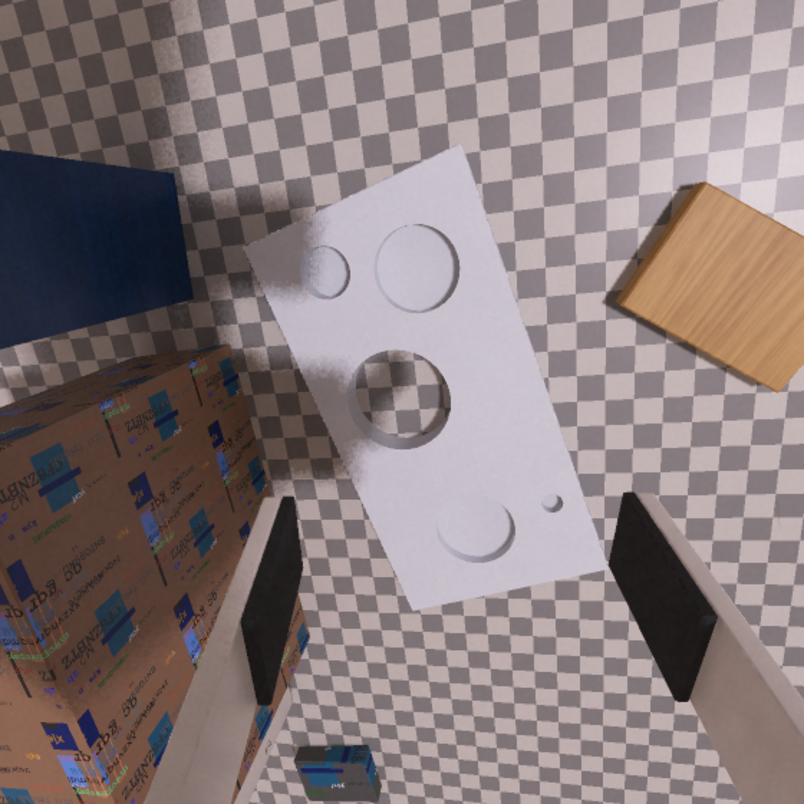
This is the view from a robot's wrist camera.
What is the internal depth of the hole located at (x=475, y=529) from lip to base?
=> About 0.006 metres
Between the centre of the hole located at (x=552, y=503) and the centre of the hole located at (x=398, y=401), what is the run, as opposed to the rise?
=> About 0.093 metres
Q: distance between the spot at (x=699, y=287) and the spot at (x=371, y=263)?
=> About 0.143 metres
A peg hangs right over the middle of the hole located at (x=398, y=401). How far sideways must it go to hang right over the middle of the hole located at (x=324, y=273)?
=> About 0.071 metres
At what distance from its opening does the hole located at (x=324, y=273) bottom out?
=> About 0.010 metres
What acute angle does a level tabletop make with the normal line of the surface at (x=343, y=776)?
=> About 90°
